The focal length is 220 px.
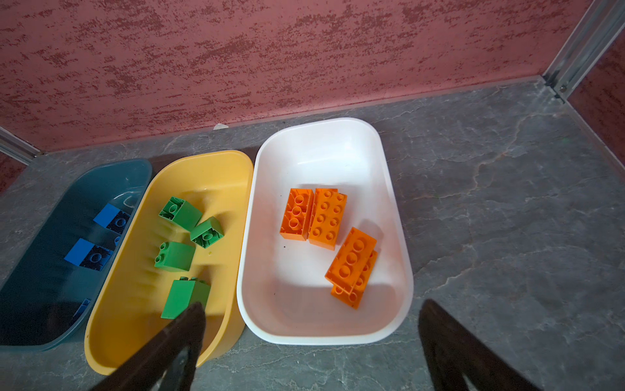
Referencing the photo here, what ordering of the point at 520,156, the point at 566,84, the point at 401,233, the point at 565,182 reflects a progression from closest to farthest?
the point at 401,233
the point at 565,182
the point at 520,156
the point at 566,84

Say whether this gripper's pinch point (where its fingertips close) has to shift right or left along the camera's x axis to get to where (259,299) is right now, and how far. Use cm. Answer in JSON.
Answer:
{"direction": "left", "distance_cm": 5.1}

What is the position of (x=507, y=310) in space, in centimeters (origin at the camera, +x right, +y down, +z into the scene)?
(19.3, 11.0, 21.3)

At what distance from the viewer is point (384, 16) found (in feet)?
1.037

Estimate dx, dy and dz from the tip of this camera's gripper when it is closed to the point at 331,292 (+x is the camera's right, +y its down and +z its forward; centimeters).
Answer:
(2.6, 5.6, 15.1)

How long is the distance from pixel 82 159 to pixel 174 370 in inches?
26.20

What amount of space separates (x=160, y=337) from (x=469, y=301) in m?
0.267

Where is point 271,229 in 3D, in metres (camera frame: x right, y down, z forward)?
(-0.049, 0.050, 0.293)

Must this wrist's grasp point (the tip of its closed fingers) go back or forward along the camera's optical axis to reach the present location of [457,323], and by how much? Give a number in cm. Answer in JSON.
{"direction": "back", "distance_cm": 1.9}

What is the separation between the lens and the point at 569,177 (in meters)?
0.262

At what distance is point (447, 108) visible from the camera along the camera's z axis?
355 millimetres

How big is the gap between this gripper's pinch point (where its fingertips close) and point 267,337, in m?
0.118

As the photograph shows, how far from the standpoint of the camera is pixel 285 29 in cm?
33.4

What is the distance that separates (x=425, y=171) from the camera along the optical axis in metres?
0.306

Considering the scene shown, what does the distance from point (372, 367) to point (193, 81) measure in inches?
19.33

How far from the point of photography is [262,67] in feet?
1.260

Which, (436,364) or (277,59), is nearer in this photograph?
(436,364)

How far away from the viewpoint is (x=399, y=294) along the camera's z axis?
0.194 meters

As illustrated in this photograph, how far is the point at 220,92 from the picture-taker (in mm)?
429

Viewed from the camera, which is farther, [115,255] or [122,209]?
[122,209]

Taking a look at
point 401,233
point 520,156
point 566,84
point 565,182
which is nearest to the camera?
point 401,233

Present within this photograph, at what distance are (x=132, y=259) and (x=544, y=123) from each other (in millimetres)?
576

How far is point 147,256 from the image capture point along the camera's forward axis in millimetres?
296

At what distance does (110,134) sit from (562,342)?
0.835 meters

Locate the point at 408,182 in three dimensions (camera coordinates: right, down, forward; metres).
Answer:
(0.138, -0.010, 0.304)

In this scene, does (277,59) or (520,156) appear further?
(277,59)

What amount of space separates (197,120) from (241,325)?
16.53 inches
